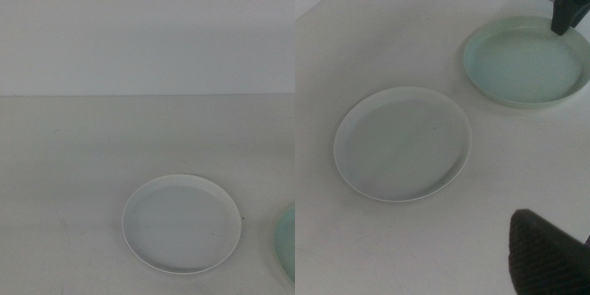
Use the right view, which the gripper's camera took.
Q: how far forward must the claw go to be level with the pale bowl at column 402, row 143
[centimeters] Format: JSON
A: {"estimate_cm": 39.3}
